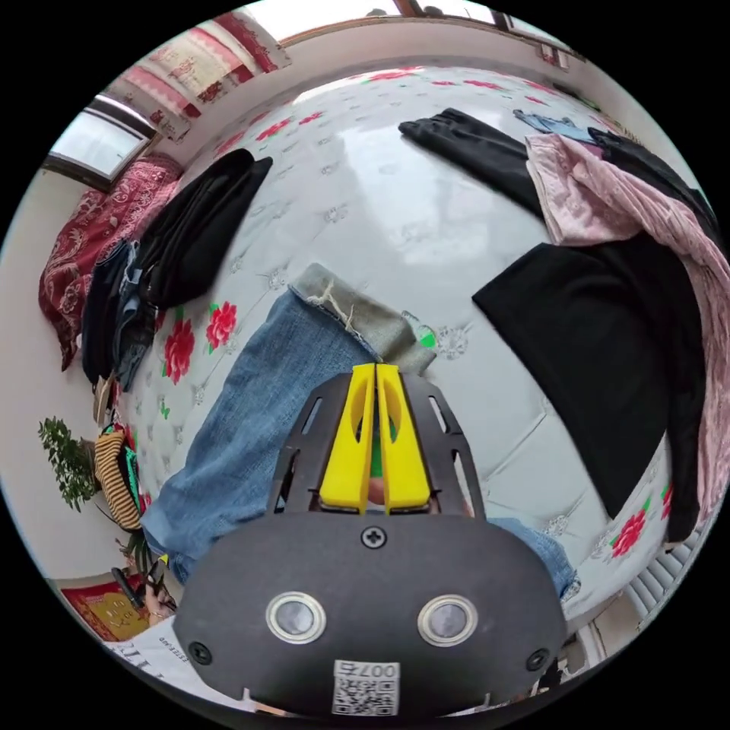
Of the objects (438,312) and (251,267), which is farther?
(251,267)

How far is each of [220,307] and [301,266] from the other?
0.188 metres

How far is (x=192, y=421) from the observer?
0.332 m

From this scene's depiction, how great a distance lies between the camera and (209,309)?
34.3 centimetres

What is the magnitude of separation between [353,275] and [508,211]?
0.239 metres

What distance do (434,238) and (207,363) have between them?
0.418 m

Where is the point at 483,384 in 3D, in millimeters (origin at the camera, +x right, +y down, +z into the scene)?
(120, 12, 201)

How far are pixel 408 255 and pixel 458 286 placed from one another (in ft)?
0.236

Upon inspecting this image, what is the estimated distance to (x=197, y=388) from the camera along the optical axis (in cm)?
33.3

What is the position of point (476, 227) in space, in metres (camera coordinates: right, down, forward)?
(0.140, -0.186, 0.214)

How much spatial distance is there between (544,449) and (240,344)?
1.415ft

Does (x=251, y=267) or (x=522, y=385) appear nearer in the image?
(x=522, y=385)

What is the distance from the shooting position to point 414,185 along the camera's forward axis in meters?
0.243

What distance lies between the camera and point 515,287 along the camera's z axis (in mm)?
195

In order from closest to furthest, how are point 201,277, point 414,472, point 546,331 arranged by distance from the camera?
point 414,472
point 546,331
point 201,277

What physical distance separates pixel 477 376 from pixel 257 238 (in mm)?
429

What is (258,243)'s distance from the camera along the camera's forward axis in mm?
321

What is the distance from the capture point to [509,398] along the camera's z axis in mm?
191

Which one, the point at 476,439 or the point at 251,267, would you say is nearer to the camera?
the point at 476,439

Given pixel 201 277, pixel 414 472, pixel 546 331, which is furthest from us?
pixel 201 277

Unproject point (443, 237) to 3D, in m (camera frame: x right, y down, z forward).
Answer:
(0.096, -0.169, 0.226)

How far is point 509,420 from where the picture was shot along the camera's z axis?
18.9cm

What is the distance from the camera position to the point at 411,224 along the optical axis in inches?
9.40
